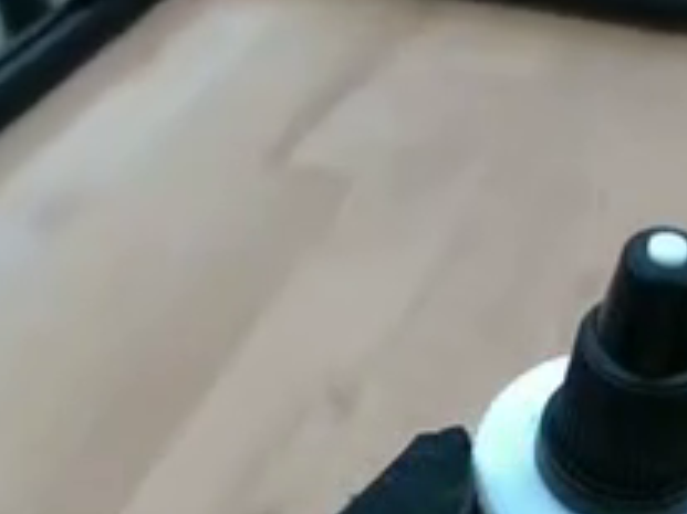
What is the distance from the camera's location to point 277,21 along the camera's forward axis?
545mm

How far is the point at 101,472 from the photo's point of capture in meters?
0.336

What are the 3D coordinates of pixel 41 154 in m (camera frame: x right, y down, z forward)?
(-0.123, -0.043, 0.470)

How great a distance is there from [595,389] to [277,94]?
16.53 inches

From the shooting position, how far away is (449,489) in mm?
89

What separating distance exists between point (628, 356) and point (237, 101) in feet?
1.382

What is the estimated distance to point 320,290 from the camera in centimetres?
38.9

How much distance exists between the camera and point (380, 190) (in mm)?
431

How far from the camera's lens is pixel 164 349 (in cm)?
37.5

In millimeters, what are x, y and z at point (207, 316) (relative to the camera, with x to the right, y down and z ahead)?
(-45, 21, 384)

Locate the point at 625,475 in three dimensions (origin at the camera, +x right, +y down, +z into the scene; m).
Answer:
(0.023, 0.018, 0.085)

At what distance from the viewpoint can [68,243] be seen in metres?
0.423

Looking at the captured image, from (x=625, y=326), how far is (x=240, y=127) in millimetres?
402

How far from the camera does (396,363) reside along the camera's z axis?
14.07 inches

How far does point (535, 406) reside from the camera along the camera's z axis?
96 millimetres

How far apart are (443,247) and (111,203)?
0.134m
